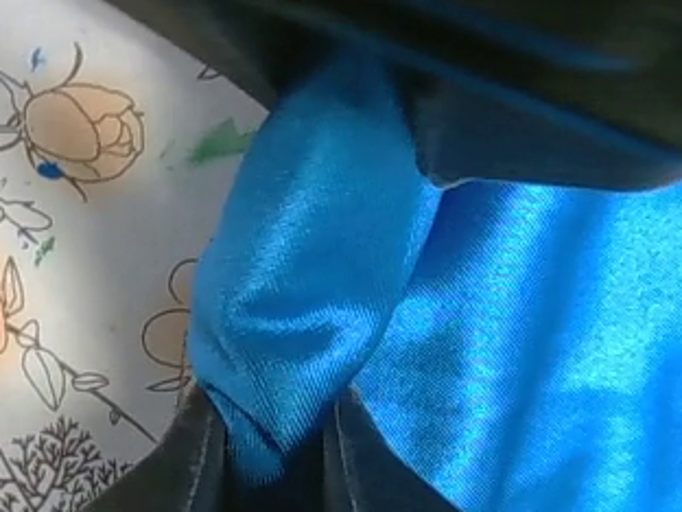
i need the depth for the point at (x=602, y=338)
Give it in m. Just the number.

0.168

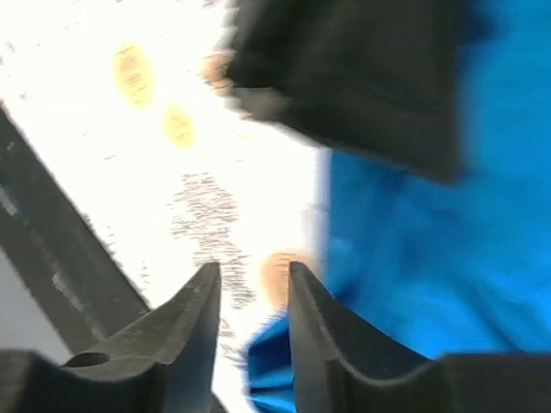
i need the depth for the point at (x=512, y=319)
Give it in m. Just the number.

0.187

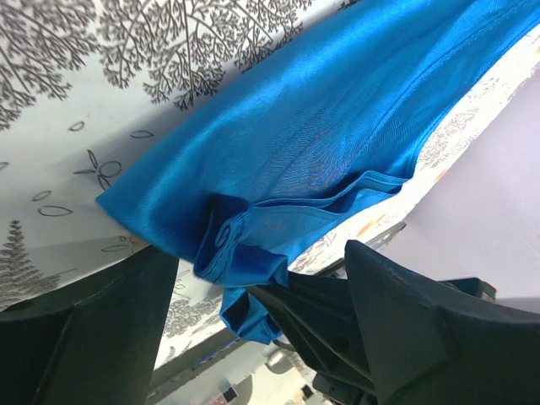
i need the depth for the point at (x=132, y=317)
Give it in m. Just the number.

0.098

